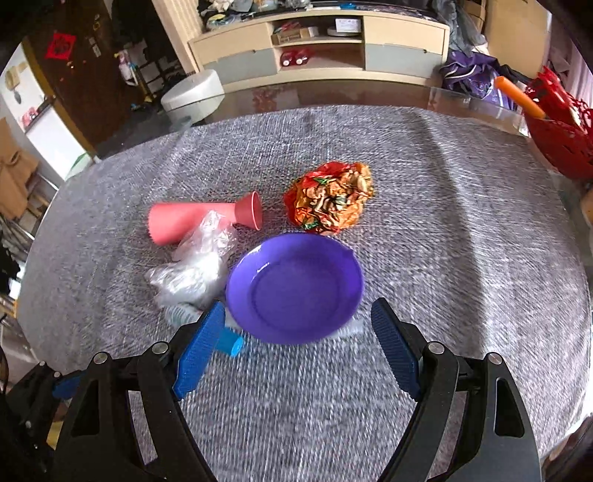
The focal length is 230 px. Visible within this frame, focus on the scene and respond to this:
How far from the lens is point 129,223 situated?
0.206 m

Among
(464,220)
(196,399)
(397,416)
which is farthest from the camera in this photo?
(464,220)

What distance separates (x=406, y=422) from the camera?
0.303ft

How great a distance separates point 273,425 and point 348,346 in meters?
0.069

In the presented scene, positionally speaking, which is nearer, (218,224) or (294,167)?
(218,224)

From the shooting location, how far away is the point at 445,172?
6.61 inches

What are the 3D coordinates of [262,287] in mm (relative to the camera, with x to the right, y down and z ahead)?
(-20, 26, 131)

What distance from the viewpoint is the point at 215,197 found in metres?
0.198

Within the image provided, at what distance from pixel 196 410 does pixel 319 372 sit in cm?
8.9

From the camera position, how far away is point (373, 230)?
157 mm

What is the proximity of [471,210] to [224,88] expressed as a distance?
153.3 cm

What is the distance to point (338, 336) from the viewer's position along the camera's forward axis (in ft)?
0.419

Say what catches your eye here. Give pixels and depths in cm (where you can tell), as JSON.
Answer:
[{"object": "clear plastic wad", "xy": [196, 266]}, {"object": "purple bowl", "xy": [295, 288], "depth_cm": 12.8}, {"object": "crumpled snack wrapper", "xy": [329, 196], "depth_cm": 13.3}]

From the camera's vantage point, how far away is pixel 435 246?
0.143m

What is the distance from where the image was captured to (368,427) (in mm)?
96

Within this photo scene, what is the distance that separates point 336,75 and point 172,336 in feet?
4.655

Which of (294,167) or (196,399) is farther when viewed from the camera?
(294,167)

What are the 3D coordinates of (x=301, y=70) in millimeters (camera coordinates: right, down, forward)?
(30, -1007, 1050)
